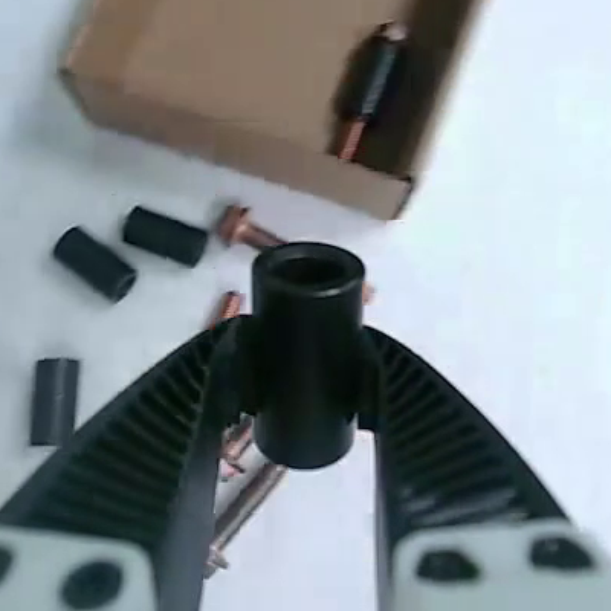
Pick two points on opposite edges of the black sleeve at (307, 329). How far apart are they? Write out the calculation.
True size ~ 4.4 cm
Edge pixels: (299, 469), (313, 244)
Size in the image = sqrt((313 - 299)**2 + (469 - 244)**2) = 225 px
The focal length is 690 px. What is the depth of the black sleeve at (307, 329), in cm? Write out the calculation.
Depth = focal length * true size / size in the image = 690 * 4.4 / 225 = 13.5 cm
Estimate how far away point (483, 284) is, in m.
0.305
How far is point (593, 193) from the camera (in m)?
0.316
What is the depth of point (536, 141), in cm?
32.1
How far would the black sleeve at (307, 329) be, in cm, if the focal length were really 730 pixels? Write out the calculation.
Depth = focal length * true size / size in the image = 730 * 4.4 / 225 = 14.3 cm
